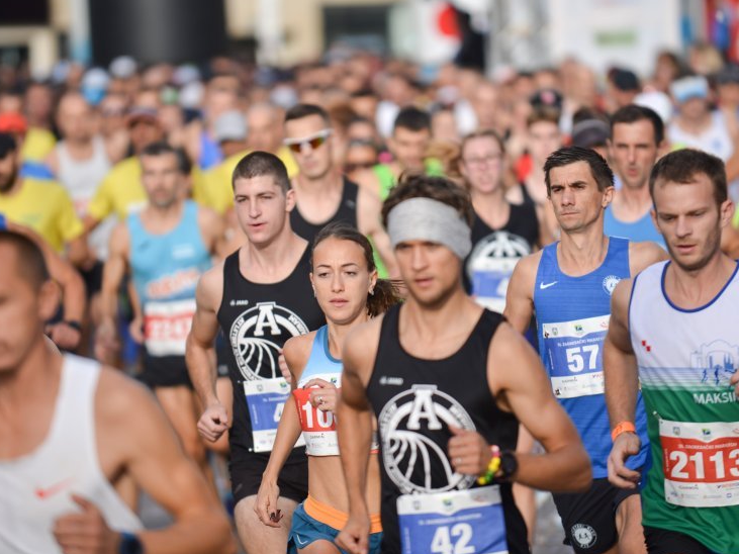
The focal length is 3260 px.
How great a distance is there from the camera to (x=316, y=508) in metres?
11.5

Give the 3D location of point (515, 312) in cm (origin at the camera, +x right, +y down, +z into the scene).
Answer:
(57, 14, 1273)

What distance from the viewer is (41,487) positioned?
25.0ft

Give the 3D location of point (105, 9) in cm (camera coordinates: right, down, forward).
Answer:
(-392, -397, 4850)

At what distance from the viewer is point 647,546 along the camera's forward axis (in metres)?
10.7

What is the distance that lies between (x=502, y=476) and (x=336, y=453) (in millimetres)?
2783

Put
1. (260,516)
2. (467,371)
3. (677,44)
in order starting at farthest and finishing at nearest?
1. (677,44)
2. (260,516)
3. (467,371)

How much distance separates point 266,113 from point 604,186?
37.0 feet

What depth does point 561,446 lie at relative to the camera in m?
8.64

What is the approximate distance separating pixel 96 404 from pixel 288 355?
4357 millimetres

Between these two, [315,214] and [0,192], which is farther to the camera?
[0,192]

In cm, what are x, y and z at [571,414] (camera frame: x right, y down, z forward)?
(78, 53, 1253)

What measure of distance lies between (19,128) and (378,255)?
38.6 feet

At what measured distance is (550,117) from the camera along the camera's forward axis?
70.0 feet

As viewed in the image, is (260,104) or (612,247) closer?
(612,247)

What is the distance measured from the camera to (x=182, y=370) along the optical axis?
1823 centimetres

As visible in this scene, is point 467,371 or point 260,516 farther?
point 260,516

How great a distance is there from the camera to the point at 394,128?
21501 millimetres

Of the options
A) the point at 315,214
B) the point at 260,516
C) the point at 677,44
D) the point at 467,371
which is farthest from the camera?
the point at 677,44

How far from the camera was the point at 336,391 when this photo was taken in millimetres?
10711

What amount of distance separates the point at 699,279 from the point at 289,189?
384 centimetres

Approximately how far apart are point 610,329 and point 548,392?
229 cm

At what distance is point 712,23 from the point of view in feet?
172
